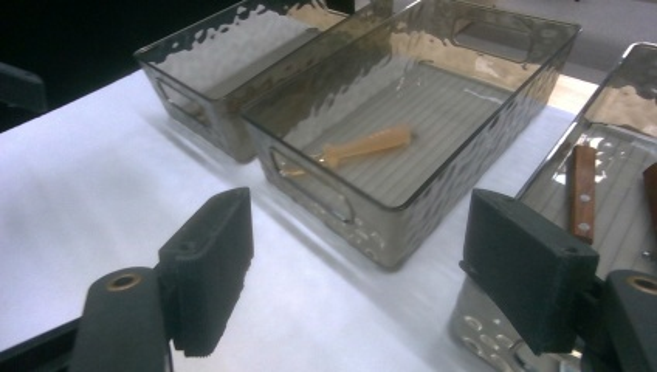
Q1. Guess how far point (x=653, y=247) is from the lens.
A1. 22.9 centimeters.

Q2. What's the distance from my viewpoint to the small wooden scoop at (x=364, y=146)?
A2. 30.7 centimeters.

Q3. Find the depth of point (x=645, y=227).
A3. 24.0 centimeters.

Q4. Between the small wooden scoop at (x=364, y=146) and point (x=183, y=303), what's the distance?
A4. 25.7 centimeters.

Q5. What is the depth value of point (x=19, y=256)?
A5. 28.7 centimeters.

